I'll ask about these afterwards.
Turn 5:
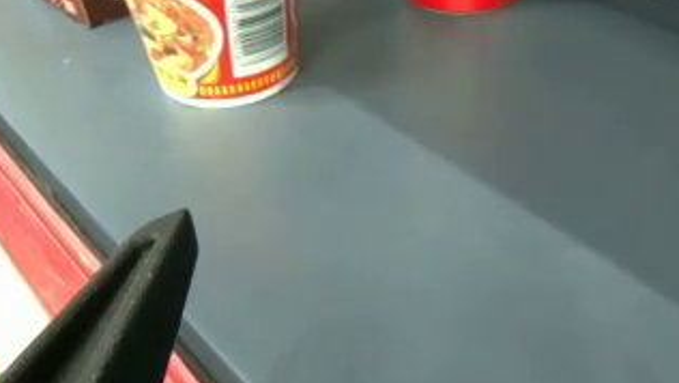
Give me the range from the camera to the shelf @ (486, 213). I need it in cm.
The shelf @ (486, 213) sits 23.9 cm from the camera.
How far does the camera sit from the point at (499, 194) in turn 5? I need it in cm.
The distance from the camera to the point at (499, 194) in turn 5 is 24.6 cm.
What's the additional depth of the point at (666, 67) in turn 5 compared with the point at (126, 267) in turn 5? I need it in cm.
From the camera, the point at (666, 67) in turn 5 is more distant than the point at (126, 267) in turn 5 by 19.7 cm.
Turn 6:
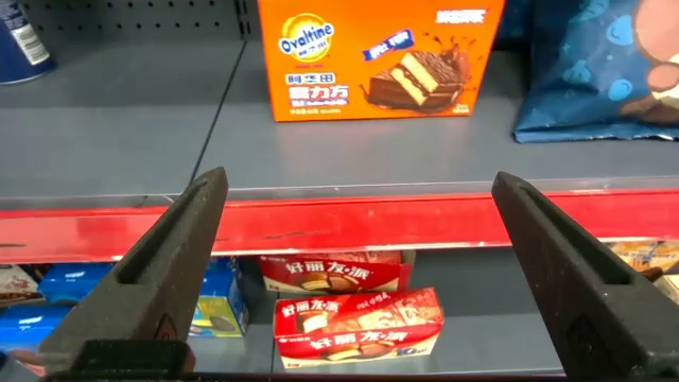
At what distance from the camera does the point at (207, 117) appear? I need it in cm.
Seen from the camera, the point at (207, 117) lies at a depth of 31.5 cm.
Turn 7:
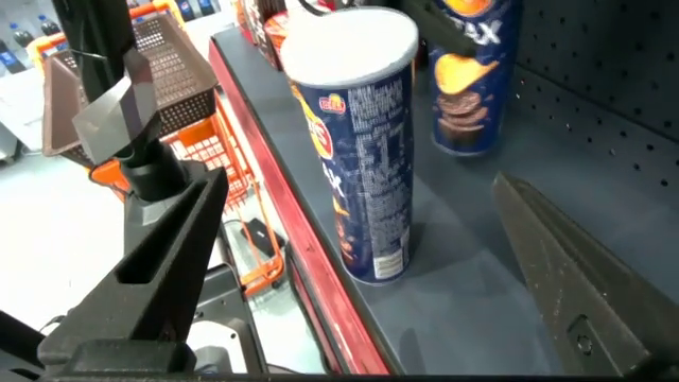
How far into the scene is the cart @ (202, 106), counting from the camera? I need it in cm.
From the viewpoint of this photo, the cart @ (202, 106) is 72.1 cm away.
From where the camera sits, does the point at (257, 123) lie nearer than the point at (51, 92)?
yep
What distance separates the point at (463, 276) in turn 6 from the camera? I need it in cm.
The camera is separated from the point at (463, 276) in turn 6 by 65.1 cm.
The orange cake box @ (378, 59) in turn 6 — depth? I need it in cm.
In camera coordinates, the orange cake box @ (378, 59) in turn 6 has a depth of 27.5 cm.
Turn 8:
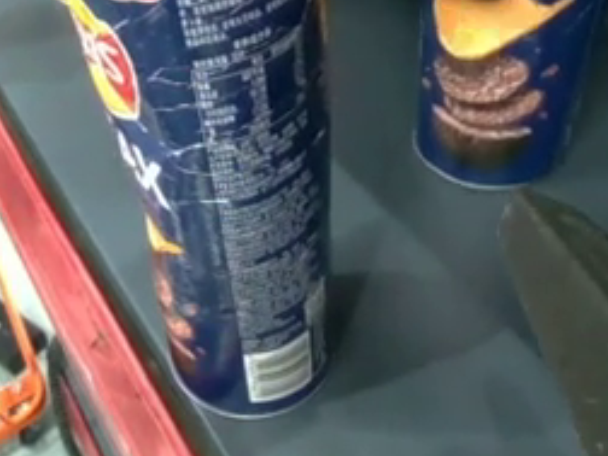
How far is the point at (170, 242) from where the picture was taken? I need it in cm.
The camera's distance to the point at (170, 242) comes out to 23.5 cm.
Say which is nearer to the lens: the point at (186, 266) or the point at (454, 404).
Of the point at (186, 266) and the point at (454, 404), the shallower in depth is the point at (186, 266).
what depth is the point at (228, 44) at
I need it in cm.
The depth at the point at (228, 44) is 17.5 cm.
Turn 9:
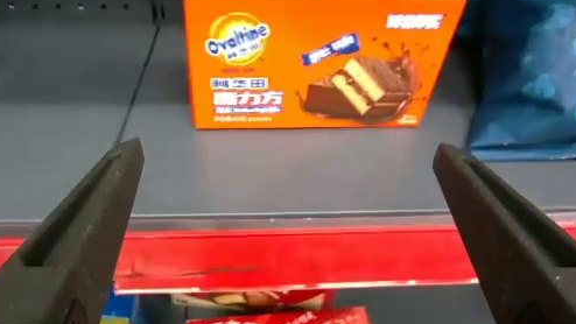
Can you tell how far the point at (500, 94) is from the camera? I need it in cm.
The camera sees the point at (500, 94) at a depth of 29.9 cm.
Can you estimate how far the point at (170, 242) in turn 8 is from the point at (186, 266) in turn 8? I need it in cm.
The 3D distance between the point at (186, 266) in turn 8 and the point at (170, 242) in turn 8 comes to 1.0 cm.
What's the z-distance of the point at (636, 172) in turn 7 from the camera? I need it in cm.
The photo places the point at (636, 172) in turn 7 at a depth of 32.9 cm.
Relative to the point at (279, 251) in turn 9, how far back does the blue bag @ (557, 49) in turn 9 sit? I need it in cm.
The extra depth of the blue bag @ (557, 49) in turn 9 over the point at (279, 251) in turn 9 is 3.6 cm.
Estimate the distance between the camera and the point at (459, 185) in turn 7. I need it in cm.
Along the camera's viewing axis, the point at (459, 185) in turn 7 is 36.1 cm out.
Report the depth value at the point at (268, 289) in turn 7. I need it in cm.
The point at (268, 289) in turn 7 lies at roughly 126.6 cm from the camera.
